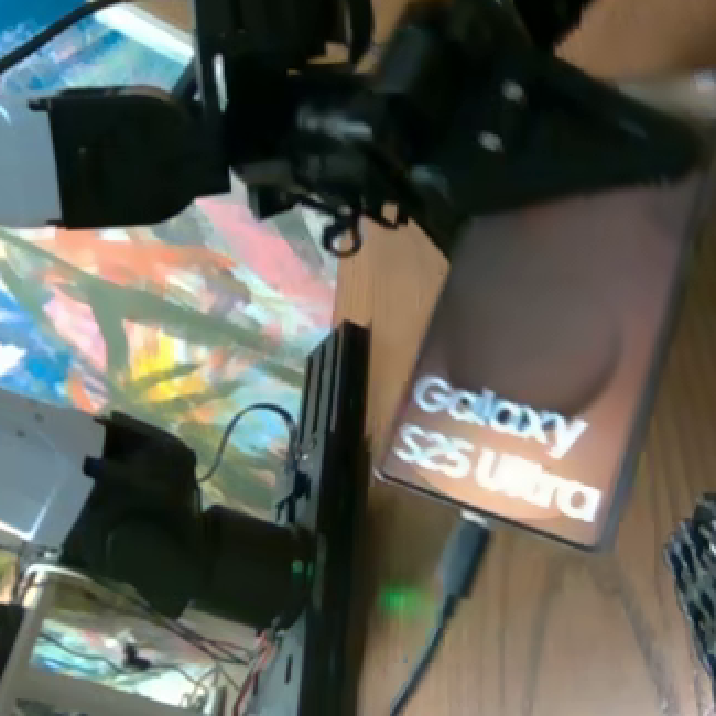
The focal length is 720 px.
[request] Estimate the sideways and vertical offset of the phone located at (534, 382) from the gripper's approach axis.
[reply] To center the phone located at (534, 382) on the tool axis, the gripper moves 7.5 cm to the right and 4.1 cm down.
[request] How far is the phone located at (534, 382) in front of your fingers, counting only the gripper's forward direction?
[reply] 12.5 cm in the pointing direction.
